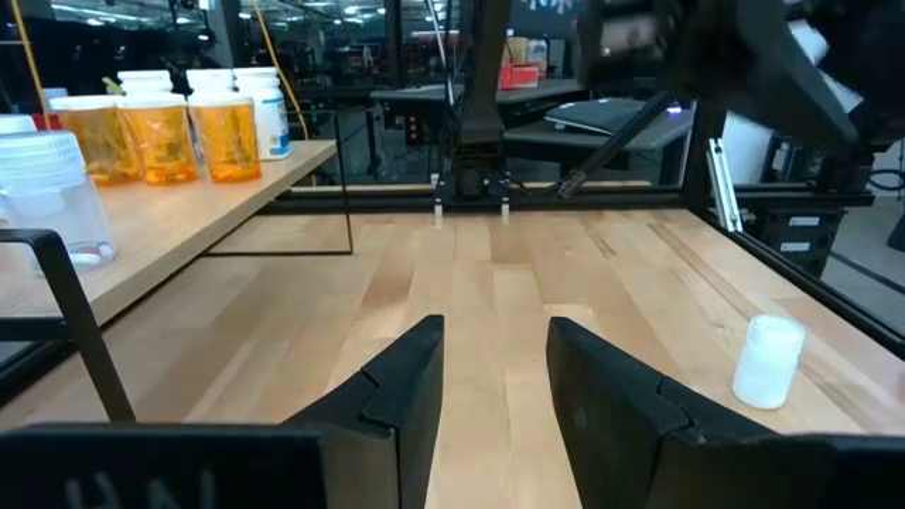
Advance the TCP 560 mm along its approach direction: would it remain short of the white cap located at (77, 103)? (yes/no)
no
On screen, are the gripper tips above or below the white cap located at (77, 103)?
below
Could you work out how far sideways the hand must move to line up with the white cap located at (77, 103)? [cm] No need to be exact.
left: 30
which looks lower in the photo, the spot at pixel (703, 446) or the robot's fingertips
the spot at pixel (703, 446)
